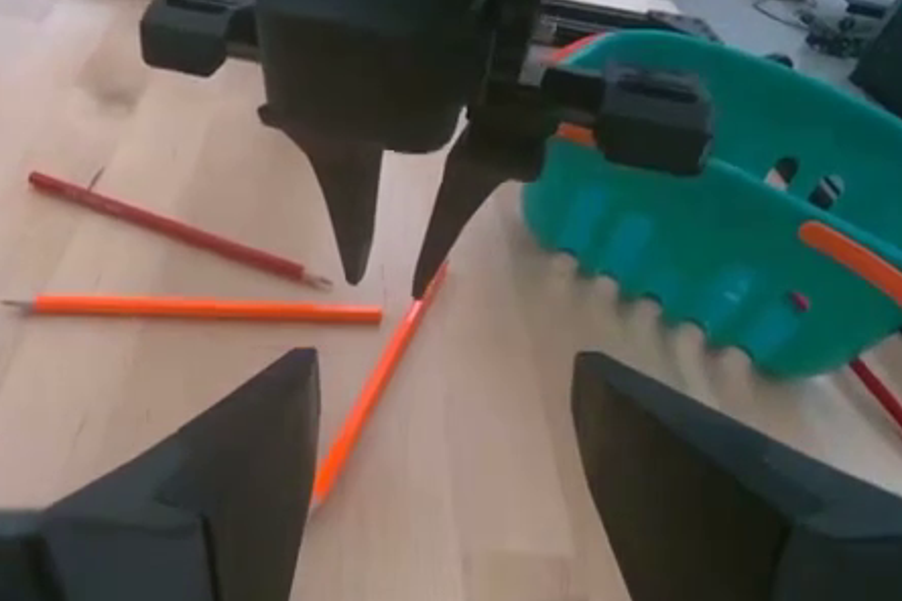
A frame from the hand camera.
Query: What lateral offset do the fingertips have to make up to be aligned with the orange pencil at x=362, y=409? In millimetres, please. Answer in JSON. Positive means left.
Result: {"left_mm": 18}
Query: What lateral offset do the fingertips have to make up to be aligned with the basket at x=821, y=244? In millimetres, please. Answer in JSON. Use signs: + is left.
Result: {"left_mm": -175}
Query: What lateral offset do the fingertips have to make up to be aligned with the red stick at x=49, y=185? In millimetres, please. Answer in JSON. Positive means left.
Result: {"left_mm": 189}
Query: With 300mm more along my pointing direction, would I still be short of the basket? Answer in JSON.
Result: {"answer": false}
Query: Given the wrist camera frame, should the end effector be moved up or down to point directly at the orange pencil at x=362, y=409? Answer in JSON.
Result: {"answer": "down"}
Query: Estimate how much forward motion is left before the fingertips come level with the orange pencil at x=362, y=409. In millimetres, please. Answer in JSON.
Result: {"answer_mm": 155}
